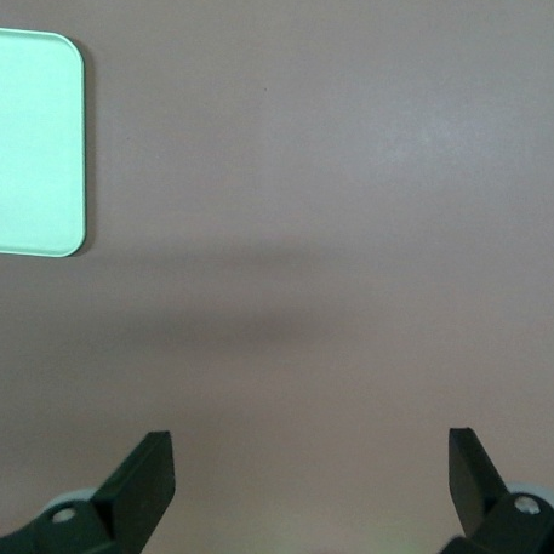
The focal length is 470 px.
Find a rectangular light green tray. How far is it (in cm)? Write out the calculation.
Position in the image: (17, 80)
Edge pixels: (18, 30), (18, 252)
Span in the image = 252 - 30 = 222 px
Actual span ≈ 26.6 cm
Distance from the camera = focal length · actual span / span in the image = 470 · 26.6 / 222 = 56.3 cm
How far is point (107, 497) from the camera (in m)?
0.114
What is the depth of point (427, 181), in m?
0.579
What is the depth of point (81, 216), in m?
0.583
